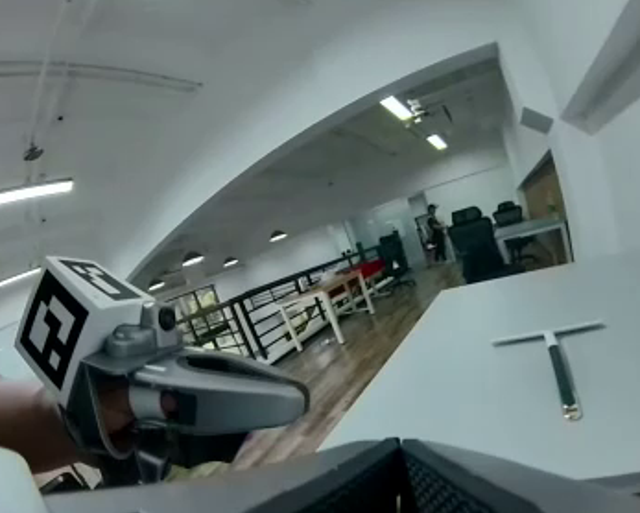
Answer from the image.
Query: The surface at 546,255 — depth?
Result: About 349.5 cm.
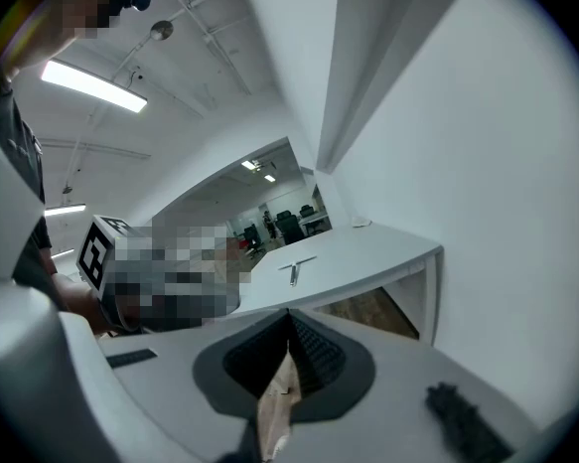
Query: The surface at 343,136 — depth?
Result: About 94.1 cm.
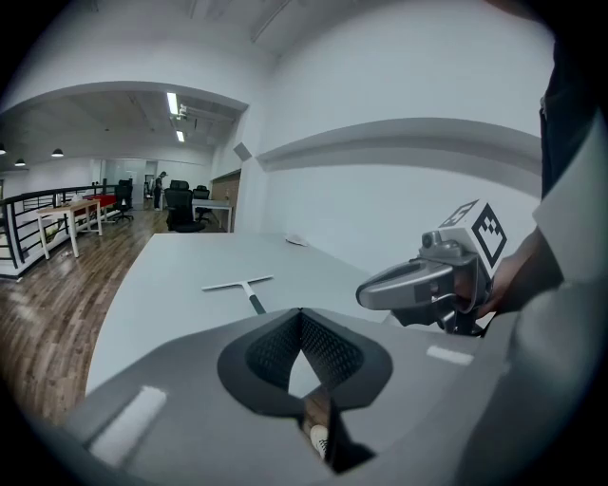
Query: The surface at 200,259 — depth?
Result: About 53.3 cm.
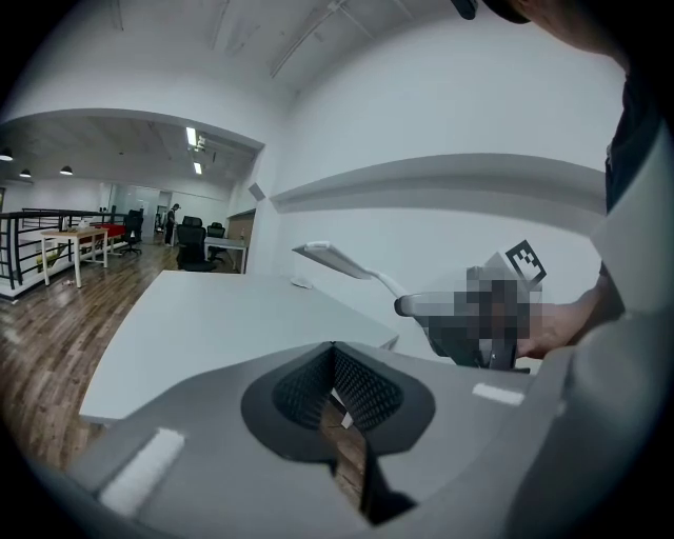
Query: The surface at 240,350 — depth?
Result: About 37.6 cm.
